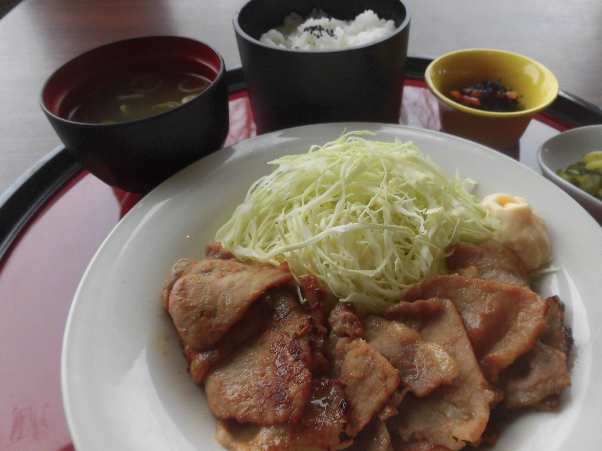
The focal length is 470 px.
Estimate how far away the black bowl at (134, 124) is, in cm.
31.8
